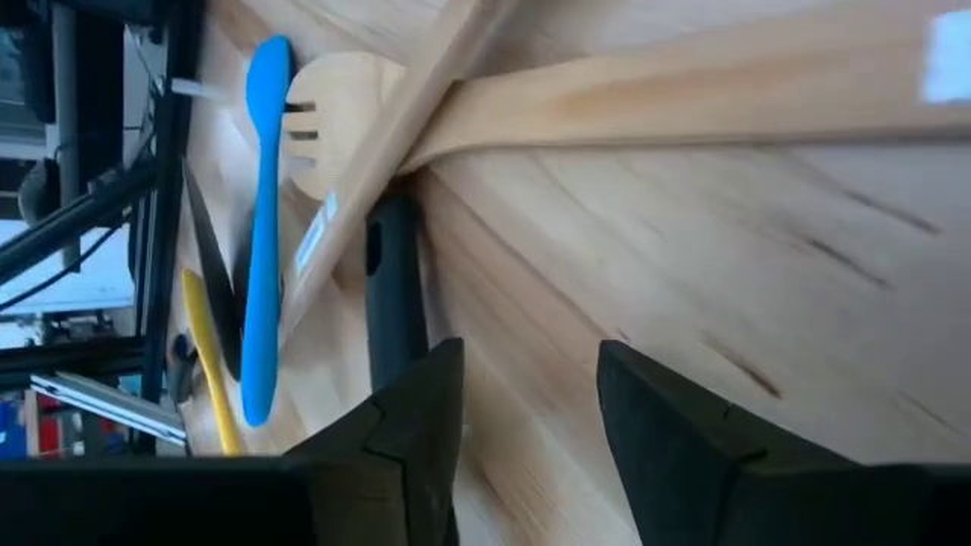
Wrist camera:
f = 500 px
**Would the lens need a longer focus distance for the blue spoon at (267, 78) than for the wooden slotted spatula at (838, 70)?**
Yes

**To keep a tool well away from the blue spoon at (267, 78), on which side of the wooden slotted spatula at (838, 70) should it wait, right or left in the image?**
Right

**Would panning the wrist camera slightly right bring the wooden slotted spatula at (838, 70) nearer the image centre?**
Yes

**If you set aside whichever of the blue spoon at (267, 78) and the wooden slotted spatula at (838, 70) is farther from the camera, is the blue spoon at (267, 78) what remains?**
No

